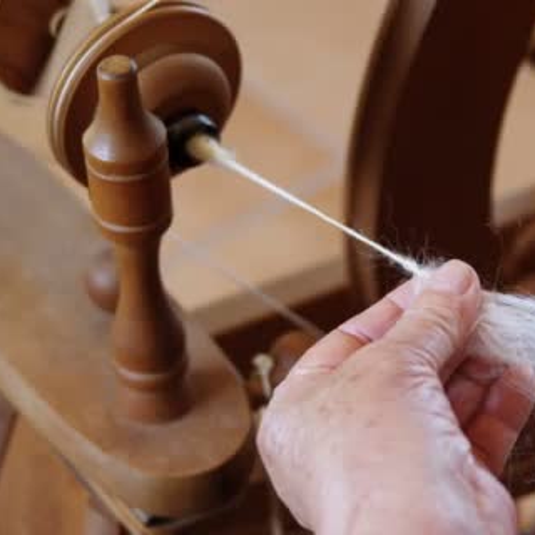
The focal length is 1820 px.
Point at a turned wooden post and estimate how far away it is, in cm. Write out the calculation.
Position in the image: (137, 243)
Edge pixels: (117, 56), (157, 420)
Size in the image = √((157 - 117)² + (420 - 56)²) = 366 px
Physical size ≈ 15.6 cm
Distance from the camera = focal length · physical size / size in the image = 1820 · 15.6 / 366 = 77.6 cm
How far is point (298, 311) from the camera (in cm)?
106.6
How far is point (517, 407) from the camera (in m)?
0.842
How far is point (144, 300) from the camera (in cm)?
81.5
